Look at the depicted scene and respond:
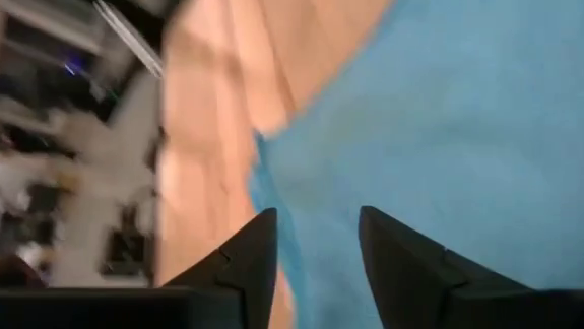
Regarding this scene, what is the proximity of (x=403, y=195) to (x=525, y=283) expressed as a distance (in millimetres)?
59

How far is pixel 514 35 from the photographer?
145mm

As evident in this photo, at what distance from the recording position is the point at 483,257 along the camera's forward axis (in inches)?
5.09

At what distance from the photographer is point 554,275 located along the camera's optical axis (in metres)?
0.113

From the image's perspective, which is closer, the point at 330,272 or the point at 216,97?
the point at 330,272

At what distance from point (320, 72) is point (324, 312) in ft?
0.512

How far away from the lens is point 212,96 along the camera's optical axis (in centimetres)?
36.0

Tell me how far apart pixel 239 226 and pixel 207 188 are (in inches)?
2.86

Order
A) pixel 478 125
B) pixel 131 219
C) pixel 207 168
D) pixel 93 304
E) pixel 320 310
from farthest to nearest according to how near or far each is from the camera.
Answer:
pixel 131 219 → pixel 207 168 → pixel 320 310 → pixel 478 125 → pixel 93 304

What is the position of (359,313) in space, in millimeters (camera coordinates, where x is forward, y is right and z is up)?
(162, 33, -73)

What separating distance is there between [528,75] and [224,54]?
0.302 meters

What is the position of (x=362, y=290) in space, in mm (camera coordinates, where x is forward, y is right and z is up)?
(164, 35, -63)

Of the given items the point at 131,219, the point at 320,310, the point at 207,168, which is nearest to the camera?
the point at 320,310

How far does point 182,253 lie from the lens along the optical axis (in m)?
0.315

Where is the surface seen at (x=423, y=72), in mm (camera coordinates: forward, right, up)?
(173, 68, 48)

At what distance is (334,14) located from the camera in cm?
24.2

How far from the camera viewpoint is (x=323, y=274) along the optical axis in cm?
18.4

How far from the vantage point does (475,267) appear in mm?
67

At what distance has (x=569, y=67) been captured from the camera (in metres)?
0.127

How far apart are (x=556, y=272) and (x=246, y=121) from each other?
23.5 centimetres

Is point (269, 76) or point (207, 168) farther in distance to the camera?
point (207, 168)

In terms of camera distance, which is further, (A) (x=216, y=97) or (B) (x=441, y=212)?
(A) (x=216, y=97)

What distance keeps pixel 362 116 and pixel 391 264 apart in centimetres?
12.6
